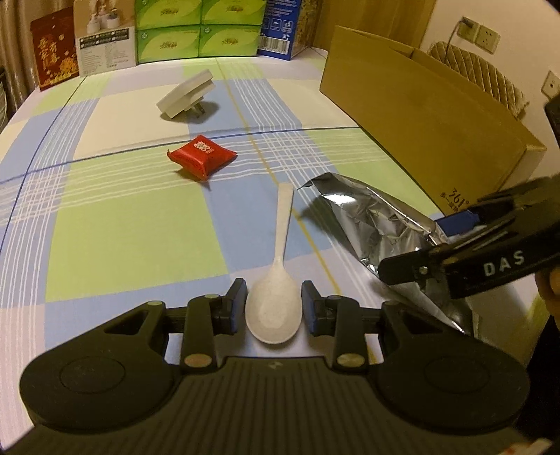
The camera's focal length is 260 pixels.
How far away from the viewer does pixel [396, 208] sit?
Depth: 16.0 cm.
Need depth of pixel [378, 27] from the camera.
It's about 65.7 cm away.
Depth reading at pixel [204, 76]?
I'd say 27.6 cm.
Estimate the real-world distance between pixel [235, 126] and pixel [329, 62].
That's roughly 21.6 cm.
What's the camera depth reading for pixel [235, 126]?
30.5 cm or so.
